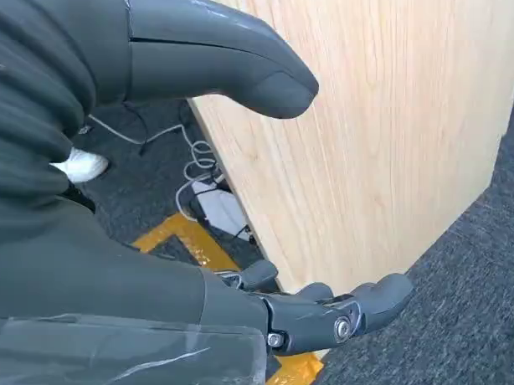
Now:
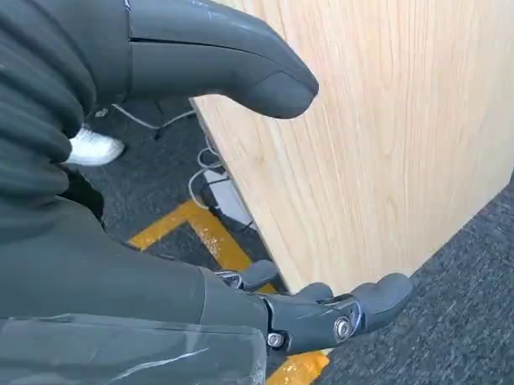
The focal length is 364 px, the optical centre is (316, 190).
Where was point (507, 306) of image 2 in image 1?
[494, 303]
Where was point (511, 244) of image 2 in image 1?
[495, 243]
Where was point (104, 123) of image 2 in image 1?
[86, 140]
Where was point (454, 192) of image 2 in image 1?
[438, 193]
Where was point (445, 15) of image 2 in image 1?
[424, 21]
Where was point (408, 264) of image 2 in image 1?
[398, 265]
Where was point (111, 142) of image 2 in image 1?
[95, 158]
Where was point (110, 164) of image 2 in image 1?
[93, 180]
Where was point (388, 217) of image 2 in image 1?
[377, 217]
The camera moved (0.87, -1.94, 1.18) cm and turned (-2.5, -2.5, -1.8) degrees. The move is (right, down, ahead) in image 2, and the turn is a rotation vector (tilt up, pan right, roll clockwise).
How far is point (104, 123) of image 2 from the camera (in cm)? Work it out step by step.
In image 1: (86, 140)
Lens distortion: small
Corrected for the turn = (86, 140) rotated by (2.5, 2.5, 1.8) degrees = (108, 118)
Shift in y = 118 - 123 = -5 px, too small to triangulate
Estimated depth ~ 128.7 cm
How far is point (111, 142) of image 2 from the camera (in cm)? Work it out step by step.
In image 1: (95, 158)
Lens distortion: small
Corrected for the turn = (95, 158) rotated by (2.5, 2.5, 1.8) degrees = (116, 136)
Shift in y = 136 - 142 = -6 px, too small to triangulate
Estimated depth ~ 118.6 cm
